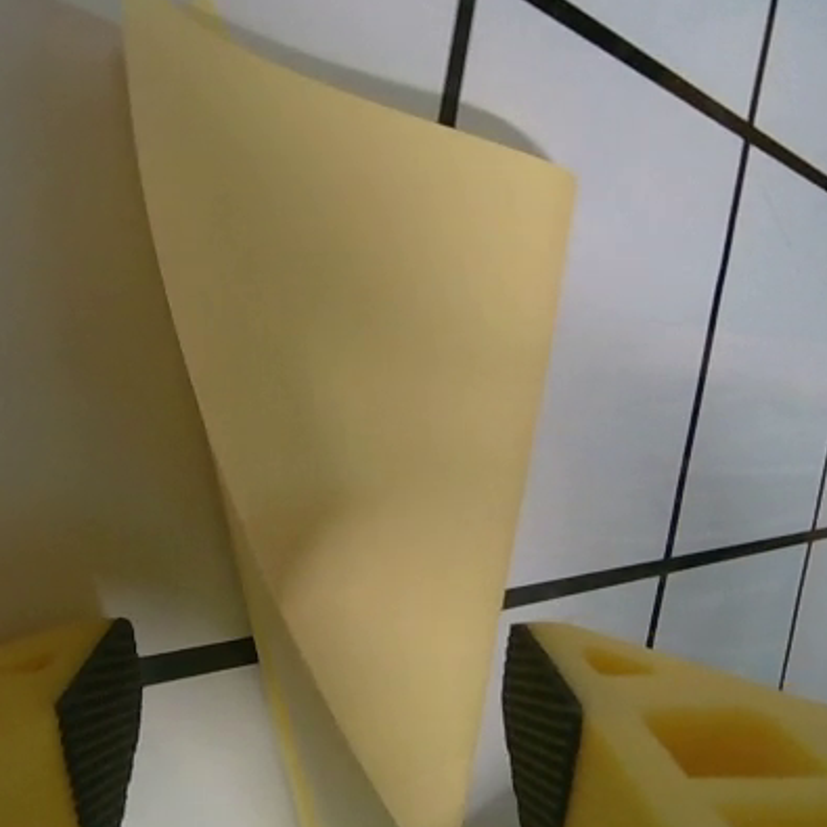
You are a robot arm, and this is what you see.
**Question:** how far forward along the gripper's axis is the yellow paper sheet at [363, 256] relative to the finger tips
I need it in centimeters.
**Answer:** 3.7 cm

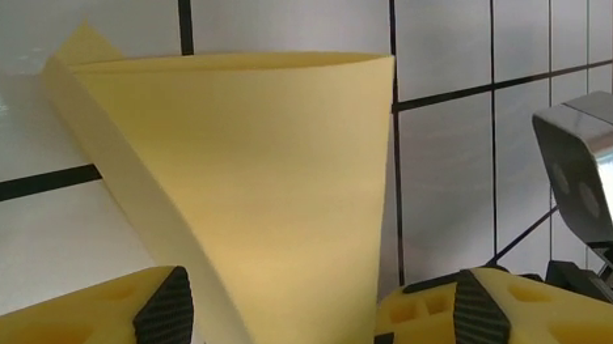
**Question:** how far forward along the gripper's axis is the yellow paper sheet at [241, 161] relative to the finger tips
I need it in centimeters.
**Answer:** 3.0 cm

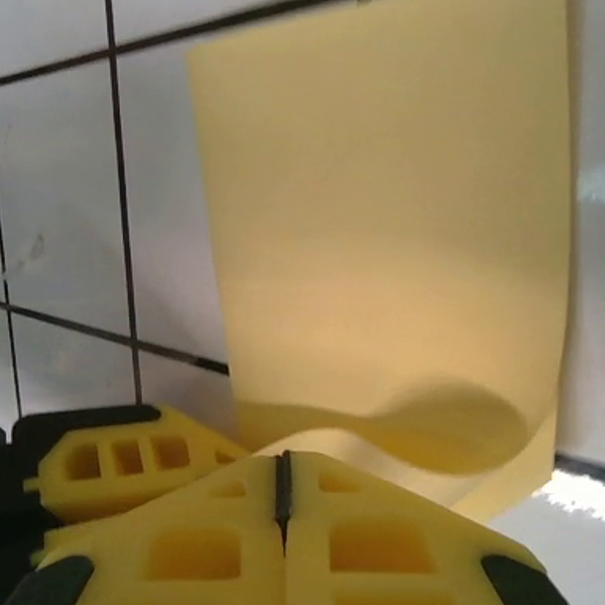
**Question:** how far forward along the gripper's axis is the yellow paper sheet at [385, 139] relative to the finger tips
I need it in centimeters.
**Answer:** 7.1 cm

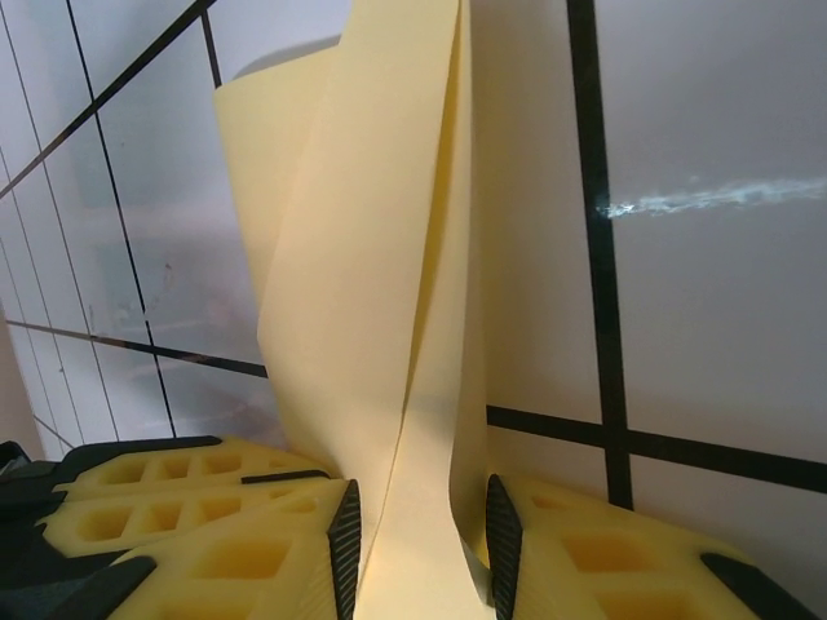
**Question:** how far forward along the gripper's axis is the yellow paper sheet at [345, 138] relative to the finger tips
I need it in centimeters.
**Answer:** 3.7 cm

